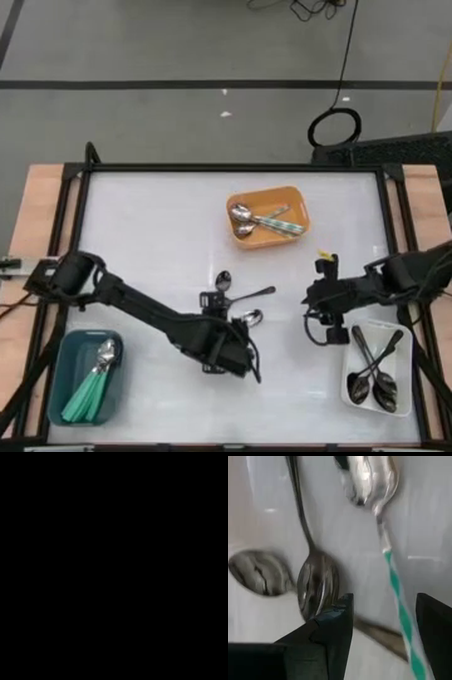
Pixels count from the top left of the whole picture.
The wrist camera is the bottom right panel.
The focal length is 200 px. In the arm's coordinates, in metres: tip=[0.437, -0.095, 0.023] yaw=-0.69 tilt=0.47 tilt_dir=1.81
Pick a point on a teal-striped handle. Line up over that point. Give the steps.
Teal-striped handle: pixel (395, 583)
Where the gripper would land: (393, 597)
Error right in the image ≈ 0.000 m
Error up in the image ≈ 0.009 m
Image right, in the arm's axes = (cos(yaw), sin(yaw)) = (cos(-0.69), sin(-0.69)) = (0.771, -0.637)
Image up, in the arm's axes = (-sin(yaw), cos(yaw)) = (0.637, 0.771)
Move = error right * image right + error up * image up = 0.000 * (0.771, -0.637) + 0.009 * (0.637, 0.771) = (0.006, 0.007) m
Goal = tip + move = (0.437, -0.095) + (0.006, 0.007) = (0.443, -0.088) m
Length of the move = sqrt(0.006^2 + 0.007^2) = 0.009 m
Lined up before moving (within 0.02 m)? 0.009 < 0.02, so yes
